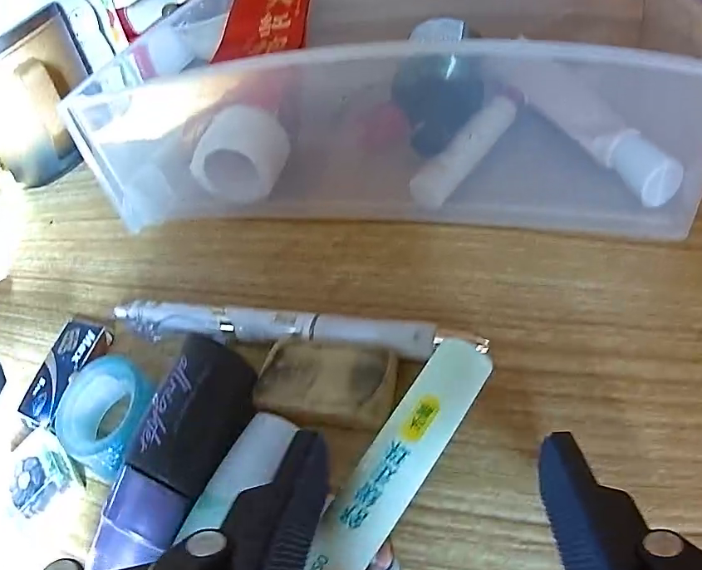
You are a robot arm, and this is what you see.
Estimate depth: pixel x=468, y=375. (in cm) 12.5 centimetres, roughly.
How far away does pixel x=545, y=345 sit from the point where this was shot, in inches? Looks like 5.8 inches.
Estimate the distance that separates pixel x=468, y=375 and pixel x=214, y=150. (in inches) About 5.2 inches.
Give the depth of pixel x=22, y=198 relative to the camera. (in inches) About 13.0 inches from the camera.
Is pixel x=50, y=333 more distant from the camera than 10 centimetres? yes
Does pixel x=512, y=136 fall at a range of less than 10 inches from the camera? yes
